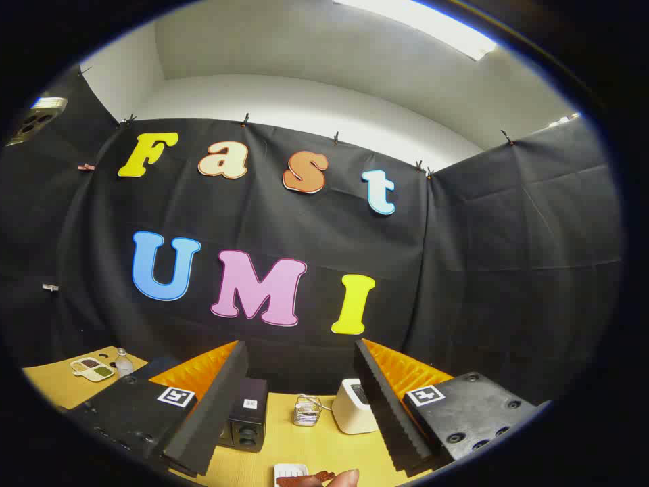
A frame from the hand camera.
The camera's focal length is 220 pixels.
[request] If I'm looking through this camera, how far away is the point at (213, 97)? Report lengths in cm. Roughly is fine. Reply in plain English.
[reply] It's about 103 cm away.
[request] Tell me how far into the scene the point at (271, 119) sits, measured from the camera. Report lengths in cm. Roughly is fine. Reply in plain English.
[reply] Somewhere near 107 cm.
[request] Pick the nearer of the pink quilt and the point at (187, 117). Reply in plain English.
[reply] I don't see a pink quilt.
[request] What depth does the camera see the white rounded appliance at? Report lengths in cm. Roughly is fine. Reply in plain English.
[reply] It's roughly 44 cm from the lens.
